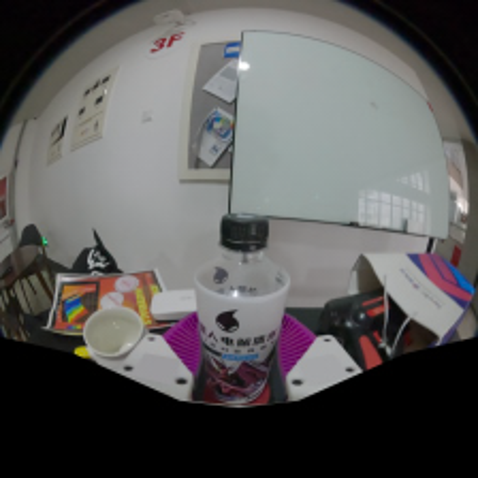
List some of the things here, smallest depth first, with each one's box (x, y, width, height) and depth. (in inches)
- white cup: [83, 307, 62, 52], 6.9 in
- black and red tool: [316, 288, 92, 81], 8.5 in
- white box: [149, 290, 47, 30], 11.1 in
- black bag: [73, 230, 49, 45], 19.0 in

